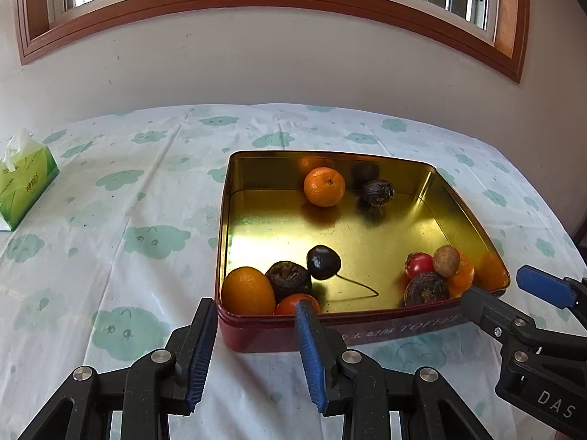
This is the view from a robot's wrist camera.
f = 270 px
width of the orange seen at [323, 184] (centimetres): 4.2
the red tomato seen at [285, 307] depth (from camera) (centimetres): 16.2
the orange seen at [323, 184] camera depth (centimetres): 24.7
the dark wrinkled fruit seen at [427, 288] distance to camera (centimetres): 16.8
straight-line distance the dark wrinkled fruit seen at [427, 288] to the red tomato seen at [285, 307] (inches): 4.4
